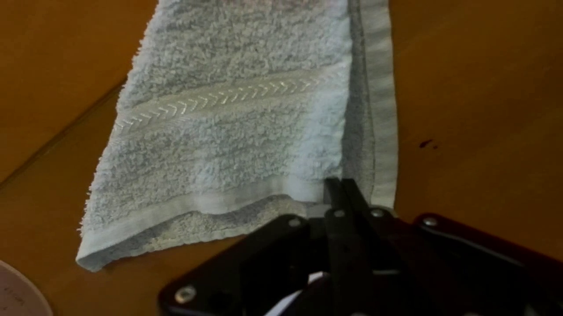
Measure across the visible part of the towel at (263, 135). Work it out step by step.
Actual span: about 16.7 cm
Endpoints: (110, 135), (395, 135)
Apparent span = 395 - 110 = 285 px
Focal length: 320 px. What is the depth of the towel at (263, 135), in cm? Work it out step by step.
Depth = focal length * actual span / apparent span = 320 * 16.7 / 285 = 18.8 cm
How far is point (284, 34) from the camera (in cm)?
17.0
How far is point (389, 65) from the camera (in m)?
0.178
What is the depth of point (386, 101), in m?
0.186
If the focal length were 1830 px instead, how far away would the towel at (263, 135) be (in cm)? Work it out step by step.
Depth = focal length * actual span / apparent span = 1830 * 16.7 / 285 = 107.2 cm
